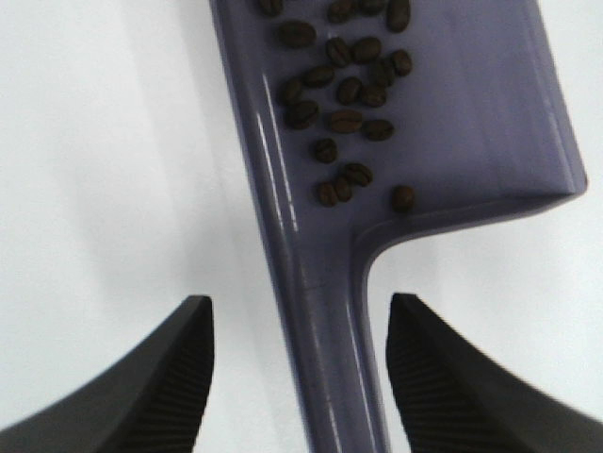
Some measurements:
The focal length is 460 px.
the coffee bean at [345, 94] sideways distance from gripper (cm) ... right: 1.7
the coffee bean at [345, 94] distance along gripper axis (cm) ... 6.4
